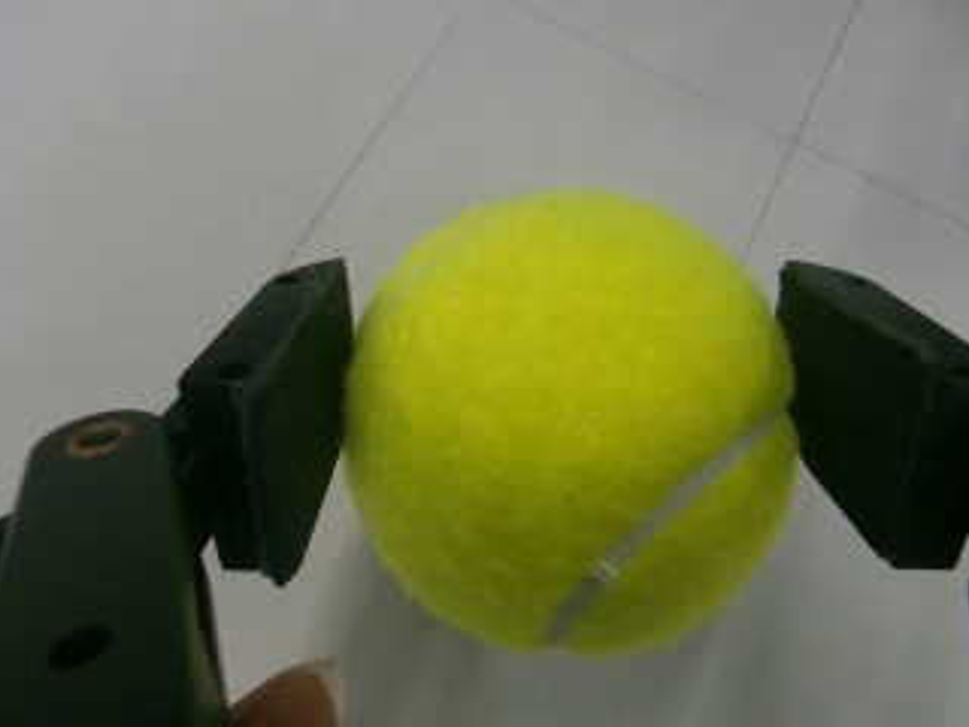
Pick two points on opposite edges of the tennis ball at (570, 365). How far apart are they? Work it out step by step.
True size ≈ 5.3 cm
Endpoints: (570, 192), (570, 649)
Apparent size = 649 - 192 = 457 px
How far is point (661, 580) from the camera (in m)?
0.069
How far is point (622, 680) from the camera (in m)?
0.128
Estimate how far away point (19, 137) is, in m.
0.149
